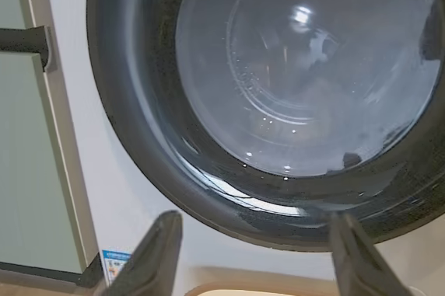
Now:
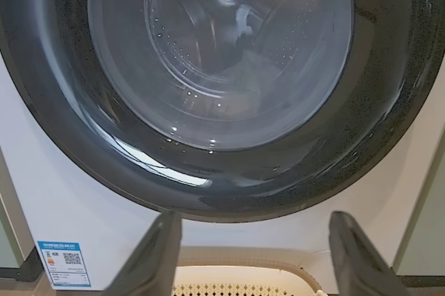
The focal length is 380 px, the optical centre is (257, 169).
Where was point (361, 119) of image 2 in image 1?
[442, 155]
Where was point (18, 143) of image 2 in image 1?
[95, 155]
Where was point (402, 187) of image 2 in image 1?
out of view
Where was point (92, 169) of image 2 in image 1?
[162, 186]
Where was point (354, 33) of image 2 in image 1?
[442, 65]
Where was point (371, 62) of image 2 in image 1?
out of view
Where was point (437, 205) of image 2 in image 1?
out of view
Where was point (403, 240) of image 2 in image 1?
out of view
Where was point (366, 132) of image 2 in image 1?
out of view
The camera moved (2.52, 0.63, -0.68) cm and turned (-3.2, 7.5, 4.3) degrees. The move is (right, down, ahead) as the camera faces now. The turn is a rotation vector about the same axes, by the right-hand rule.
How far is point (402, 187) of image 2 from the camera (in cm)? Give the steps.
In image 1: out of view, so can't triangulate
Depth: about 56.3 cm
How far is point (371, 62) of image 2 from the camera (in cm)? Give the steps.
In image 1: out of view, so can't triangulate
Depth: about 42.8 cm
